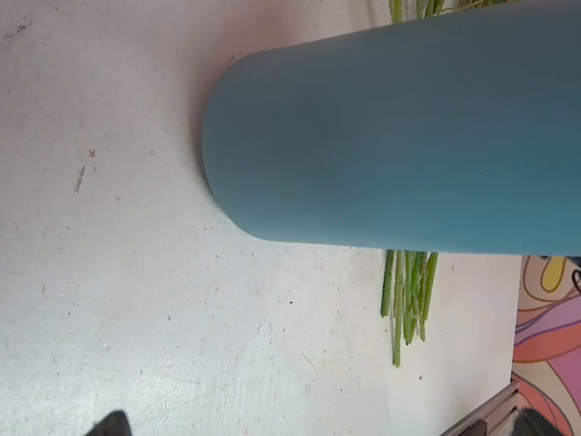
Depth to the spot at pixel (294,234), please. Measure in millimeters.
196 millimeters
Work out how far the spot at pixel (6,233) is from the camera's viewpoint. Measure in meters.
0.156 meters
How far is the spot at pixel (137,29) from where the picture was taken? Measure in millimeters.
183 millimeters
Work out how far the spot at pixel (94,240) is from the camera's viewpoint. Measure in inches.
7.0 inches
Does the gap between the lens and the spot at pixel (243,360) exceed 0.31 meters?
No
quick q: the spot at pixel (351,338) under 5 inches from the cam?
No
